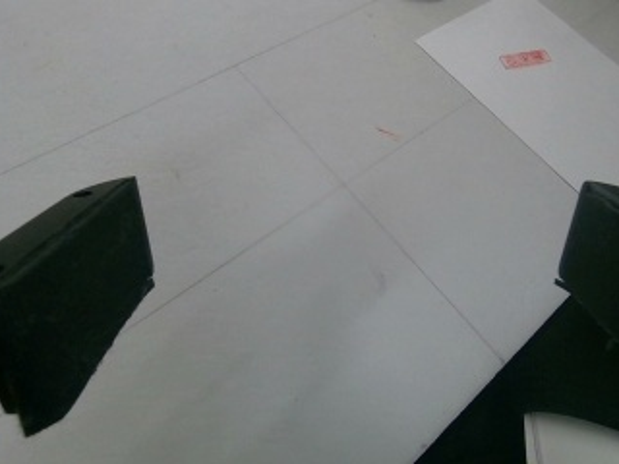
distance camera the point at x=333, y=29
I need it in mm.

249 millimetres, roughly.

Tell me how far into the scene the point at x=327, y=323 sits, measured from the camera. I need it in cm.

Depth: 17.5 centimetres.

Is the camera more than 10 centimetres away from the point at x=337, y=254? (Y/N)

Y.

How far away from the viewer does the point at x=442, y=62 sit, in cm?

24.7 centimetres from the camera.

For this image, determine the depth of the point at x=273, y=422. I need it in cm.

I'd say 15.7 centimetres.

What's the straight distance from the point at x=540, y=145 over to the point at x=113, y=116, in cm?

About 22.5 centimetres.

